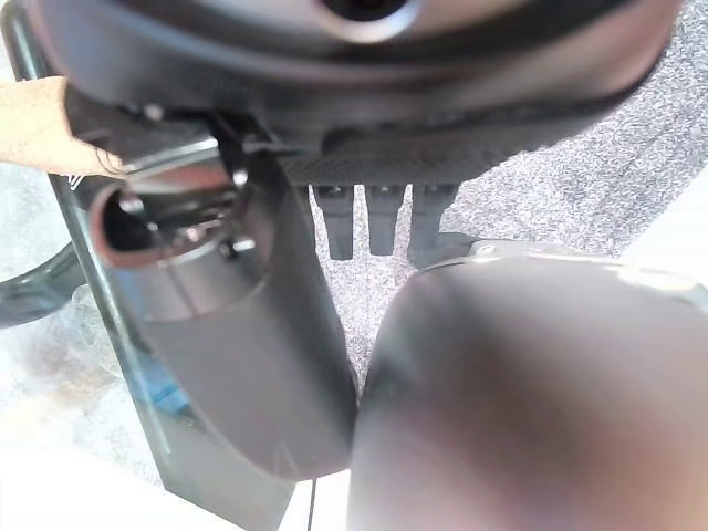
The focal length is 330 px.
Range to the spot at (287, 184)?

About 6.6 cm

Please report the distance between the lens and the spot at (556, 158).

About 56.2 cm

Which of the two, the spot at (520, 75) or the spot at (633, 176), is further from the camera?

The spot at (633, 176)

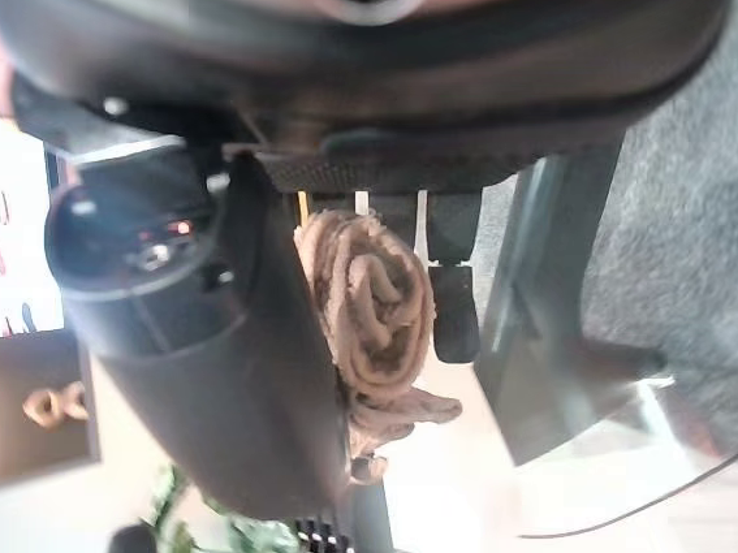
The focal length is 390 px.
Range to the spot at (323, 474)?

About 8.9 cm

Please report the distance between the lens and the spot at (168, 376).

About 5.9 cm

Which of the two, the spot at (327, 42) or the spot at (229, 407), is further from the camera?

The spot at (229, 407)

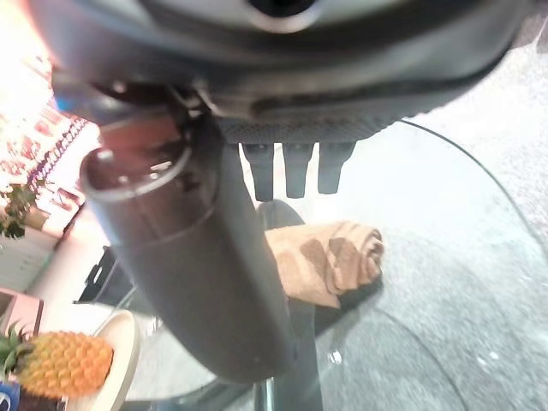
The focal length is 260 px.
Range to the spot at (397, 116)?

About 6.2 cm

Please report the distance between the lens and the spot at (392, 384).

About 47.7 cm

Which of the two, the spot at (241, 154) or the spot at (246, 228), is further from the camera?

The spot at (241, 154)

